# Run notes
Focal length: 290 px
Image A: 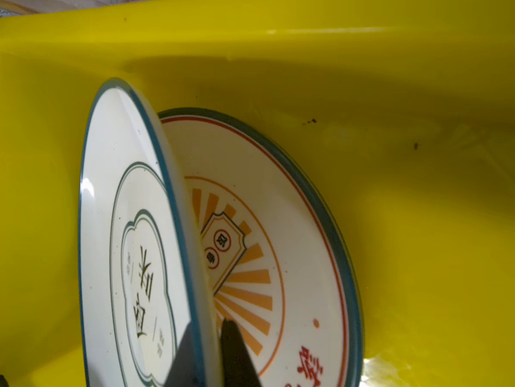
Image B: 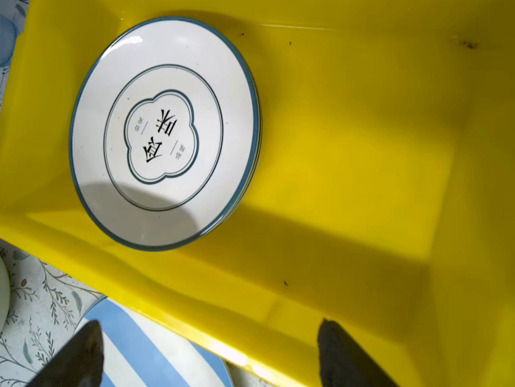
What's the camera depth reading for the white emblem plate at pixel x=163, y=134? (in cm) 26.7 cm
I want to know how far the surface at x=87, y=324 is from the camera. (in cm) 8.5 cm
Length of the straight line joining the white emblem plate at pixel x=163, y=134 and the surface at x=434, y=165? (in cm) 22.3 cm
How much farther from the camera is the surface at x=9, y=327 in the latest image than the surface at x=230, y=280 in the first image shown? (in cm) 16.9 cm
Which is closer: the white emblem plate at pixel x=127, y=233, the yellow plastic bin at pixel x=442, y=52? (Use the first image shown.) the yellow plastic bin
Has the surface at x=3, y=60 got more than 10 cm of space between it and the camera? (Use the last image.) yes
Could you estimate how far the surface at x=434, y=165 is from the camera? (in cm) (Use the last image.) 23.4 cm
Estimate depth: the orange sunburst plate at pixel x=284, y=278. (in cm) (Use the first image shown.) 15.4 cm
